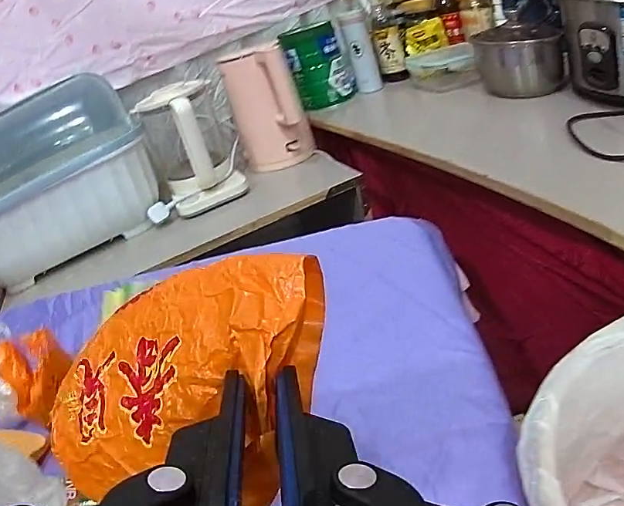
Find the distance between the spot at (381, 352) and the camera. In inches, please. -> 16.2 in
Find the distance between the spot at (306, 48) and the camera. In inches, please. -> 37.6 in
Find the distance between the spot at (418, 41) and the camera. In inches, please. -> 40.1 in
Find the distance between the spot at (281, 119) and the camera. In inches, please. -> 34.6 in
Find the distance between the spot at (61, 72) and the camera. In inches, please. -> 33.1 in
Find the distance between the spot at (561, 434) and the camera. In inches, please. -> 11.1 in
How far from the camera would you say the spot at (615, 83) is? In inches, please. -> 23.9 in
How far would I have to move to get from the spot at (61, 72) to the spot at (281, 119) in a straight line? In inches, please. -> 18.5 in
